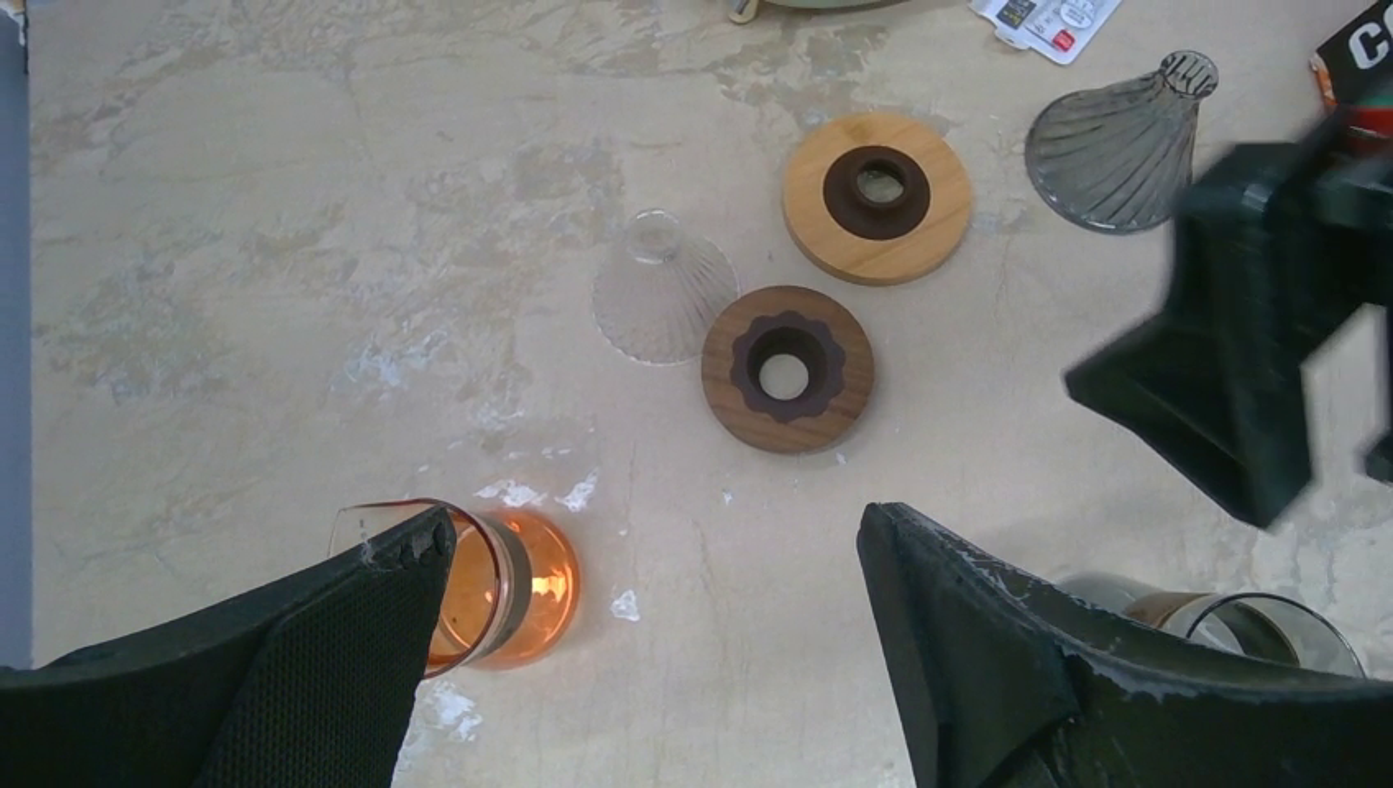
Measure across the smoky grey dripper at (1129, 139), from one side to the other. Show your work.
Actual span ≈ 9.6 cm
Opposite edges: (1108, 86), (1162, 222)
Span in pixels = √((1162 − 1108)² + (222 − 86)²) = 146 px
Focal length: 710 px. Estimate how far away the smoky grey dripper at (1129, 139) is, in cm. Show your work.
Depth = focal length × actual span / span in pixels = 710 × 9.6 / 146 = 46.7 cm
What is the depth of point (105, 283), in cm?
45.8
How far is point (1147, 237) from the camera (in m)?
0.46
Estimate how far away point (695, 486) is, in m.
0.42
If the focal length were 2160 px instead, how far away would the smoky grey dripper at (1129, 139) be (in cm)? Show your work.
Depth = focal length × actual span / span in pixels = 2160 × 9.6 / 146 = 142.0 cm
